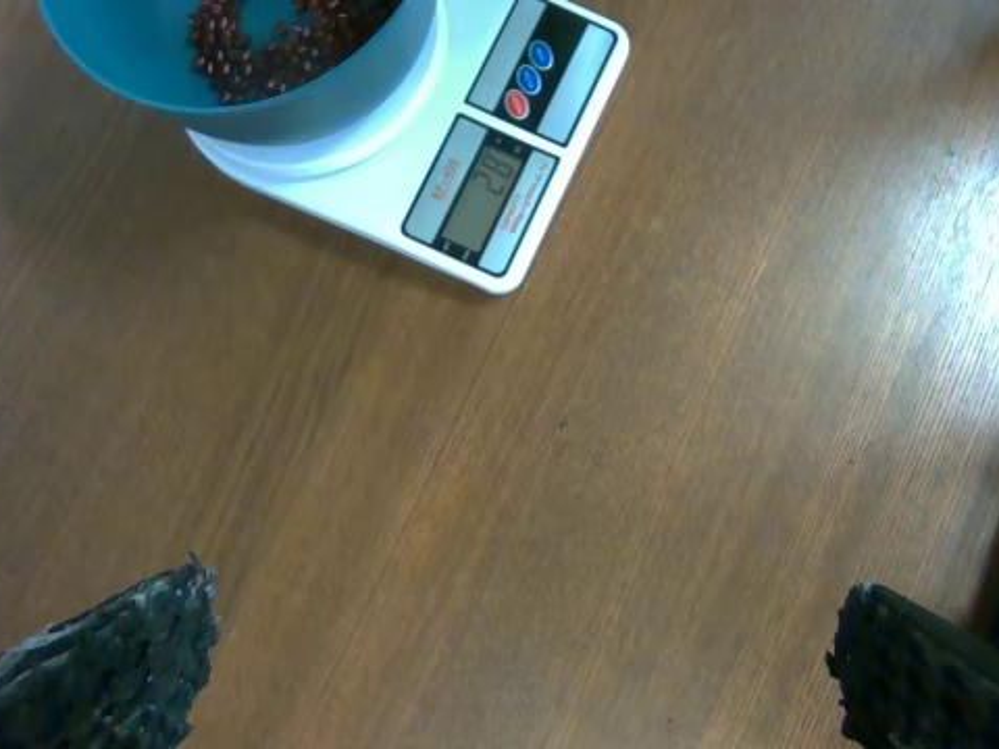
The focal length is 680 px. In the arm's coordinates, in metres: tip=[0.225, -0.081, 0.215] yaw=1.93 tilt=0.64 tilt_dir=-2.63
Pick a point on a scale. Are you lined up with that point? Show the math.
Scale: at (440, 177)
Where the gripper would land if it went straight down: (585, 530)
Error right in the image: about -0.070 m
Error up in the image: about 0.168 m
Image right, in the arm's axes = (cos(yaw), sin(yaw)) = (cos(1.93), sin(1.93)) = (-0.352, 0.936)
Image up, in the arm's axes = (-sin(yaw), cos(yaw)) = (-0.936, -0.352)
Move = error right * image right + error up * image up = -0.070 * (-0.352, 0.936) + 0.168 * (-0.936, -0.352) = (-0.133, -0.125) m
Target = tip + move = (0.225, -0.081) + (-0.133, -0.125) = (0.092, -0.206) m
Distance to move = sqrt((-0.133)^2 + (-0.125)^2) = 0.183 m
Lined up (within 0.02 m)? 0.183 >= 0.02, so no
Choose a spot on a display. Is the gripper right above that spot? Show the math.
Display: at (481, 200)
Where the gripper would land if it went straight down: (585, 530)
Error right in the image: about -0.050 m
Error up in the image: about 0.158 m
Image right, in the arm's axes = (cos(yaw), sin(yaw)) = (cos(1.93), sin(1.93)) = (-0.352, 0.936)
Image up, in the arm's axes = (-sin(yaw), cos(yaw)) = (-0.936, -0.352)
Move = error right * image right + error up * image up = -0.050 * (-0.352, 0.936) + 0.158 * (-0.936, -0.352) = (-0.130, -0.102) m
Target = tip + move = (0.225, -0.081) + (-0.130, -0.102) = (0.095, -0.183) m
Distance to move = sqrt((-0.130)^2 + (-0.102)^2) = 0.165 m
Lined up (within 0.02 m)? 0.165 >= 0.02, so no
